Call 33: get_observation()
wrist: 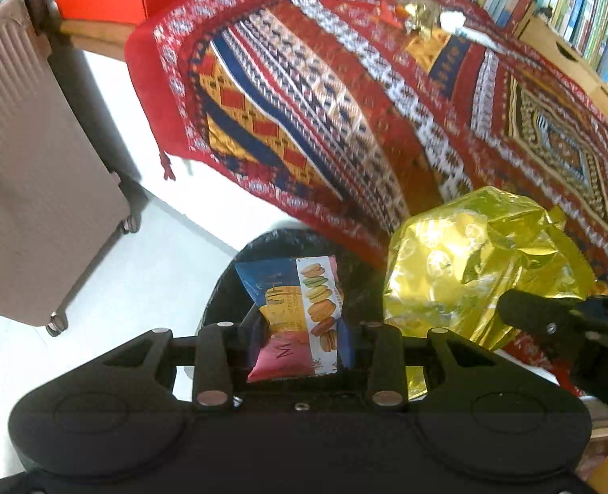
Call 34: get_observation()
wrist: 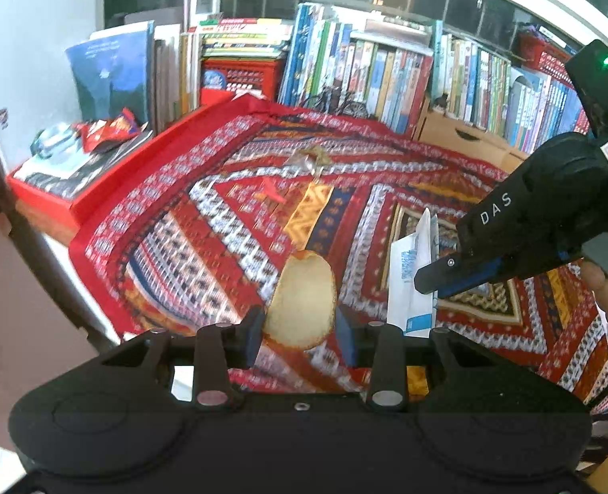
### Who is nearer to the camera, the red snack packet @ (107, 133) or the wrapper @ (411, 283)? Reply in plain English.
In the depth comparison of the red snack packet @ (107, 133) and the wrapper @ (411, 283), the closer one is the wrapper.

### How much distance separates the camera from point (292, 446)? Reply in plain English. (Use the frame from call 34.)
Point (292, 446) lies at roughly 46 mm from the camera.

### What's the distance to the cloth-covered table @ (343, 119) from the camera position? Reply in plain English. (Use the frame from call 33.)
The z-distance from the camera to the cloth-covered table @ (343, 119) is 229 mm.

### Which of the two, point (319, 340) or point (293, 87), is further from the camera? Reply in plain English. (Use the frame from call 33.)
Of point (319, 340) and point (293, 87), the more remote from the camera is point (293, 87).

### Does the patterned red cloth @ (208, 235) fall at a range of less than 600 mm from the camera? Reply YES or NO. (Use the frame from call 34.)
YES

